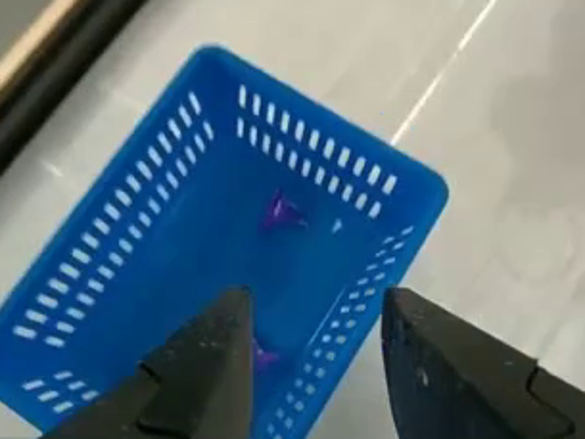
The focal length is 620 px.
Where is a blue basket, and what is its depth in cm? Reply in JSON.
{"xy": [200, 269], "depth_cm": 27.8}
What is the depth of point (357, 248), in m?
0.278
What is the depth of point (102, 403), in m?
0.066
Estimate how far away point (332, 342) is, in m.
0.241
